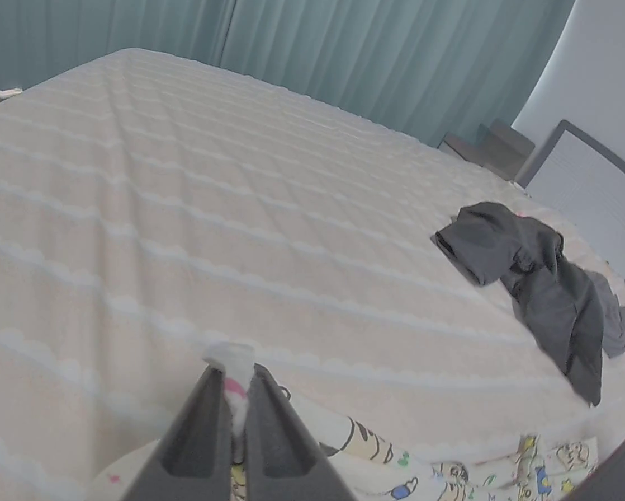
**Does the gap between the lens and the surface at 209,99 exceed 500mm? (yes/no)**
Yes

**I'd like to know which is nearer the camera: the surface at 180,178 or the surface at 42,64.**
surface at 180,178

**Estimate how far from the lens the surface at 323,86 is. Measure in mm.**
1239

